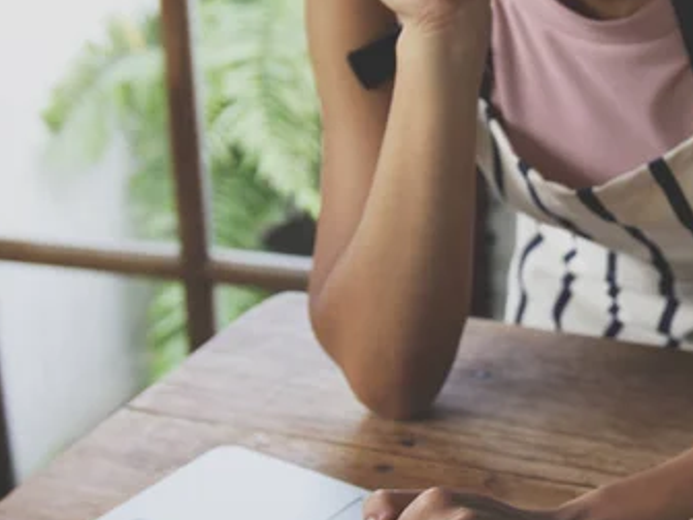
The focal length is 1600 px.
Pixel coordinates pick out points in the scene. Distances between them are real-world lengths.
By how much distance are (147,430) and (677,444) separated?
393 millimetres

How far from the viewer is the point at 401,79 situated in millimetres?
1259

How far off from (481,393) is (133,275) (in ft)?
3.08

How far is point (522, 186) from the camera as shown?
140 cm

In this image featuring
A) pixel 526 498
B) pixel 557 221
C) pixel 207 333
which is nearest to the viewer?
pixel 526 498

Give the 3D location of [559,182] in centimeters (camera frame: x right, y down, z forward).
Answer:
(18, -7, 138)

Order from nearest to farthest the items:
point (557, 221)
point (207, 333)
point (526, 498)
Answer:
point (526, 498) → point (557, 221) → point (207, 333)

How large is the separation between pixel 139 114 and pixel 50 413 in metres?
0.48

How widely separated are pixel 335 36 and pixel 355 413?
1.09ft

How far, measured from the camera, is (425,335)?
4.04 ft

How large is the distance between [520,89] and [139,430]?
1.49 ft

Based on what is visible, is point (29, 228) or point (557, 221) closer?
point (557, 221)

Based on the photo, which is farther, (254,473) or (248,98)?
(248,98)

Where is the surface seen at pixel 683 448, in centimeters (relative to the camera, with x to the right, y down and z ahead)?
(24, 13, 112)

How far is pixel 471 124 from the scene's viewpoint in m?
1.26

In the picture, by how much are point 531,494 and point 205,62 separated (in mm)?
1391

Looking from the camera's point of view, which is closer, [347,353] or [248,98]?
[347,353]

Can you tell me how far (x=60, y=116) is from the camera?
95.4 inches

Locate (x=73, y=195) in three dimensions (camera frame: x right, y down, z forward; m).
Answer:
(-0.41, -0.10, 2.44)

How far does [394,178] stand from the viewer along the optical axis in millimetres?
1264

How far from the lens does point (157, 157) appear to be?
2543mm

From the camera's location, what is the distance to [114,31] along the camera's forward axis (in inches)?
95.9

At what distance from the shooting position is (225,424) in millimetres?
1211
